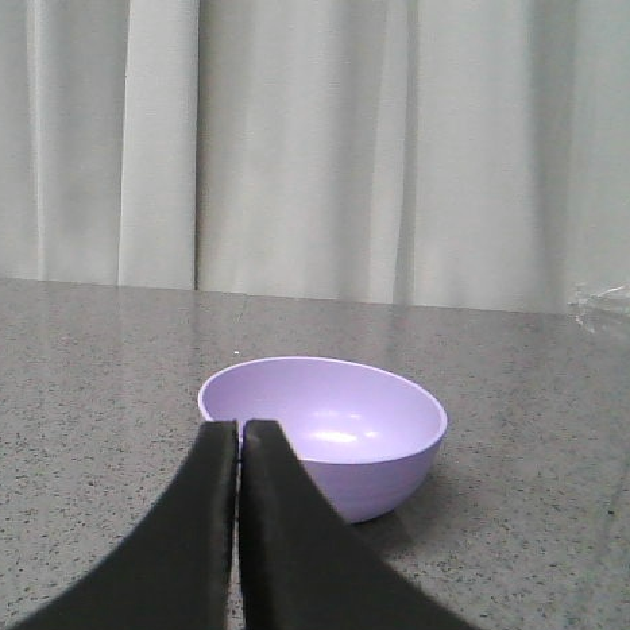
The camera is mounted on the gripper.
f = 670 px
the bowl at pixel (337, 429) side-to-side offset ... 0.061 m right
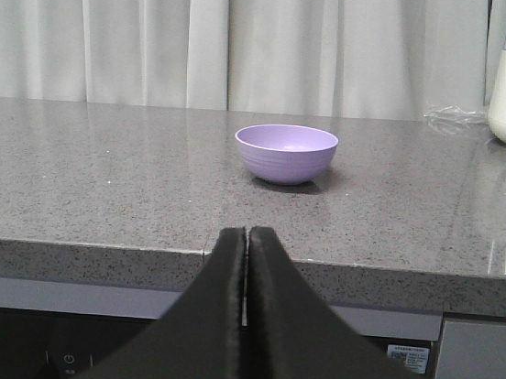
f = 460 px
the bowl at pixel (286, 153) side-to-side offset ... 0.047 m right
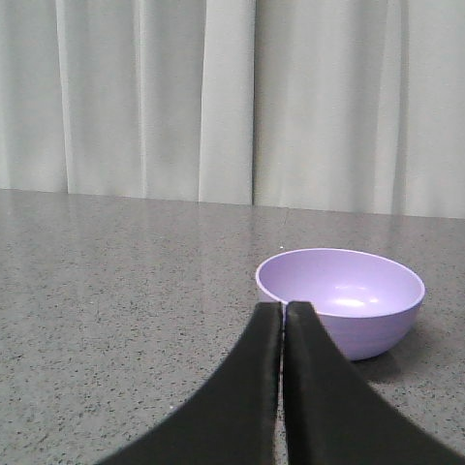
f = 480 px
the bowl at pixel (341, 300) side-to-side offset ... 0.052 m right
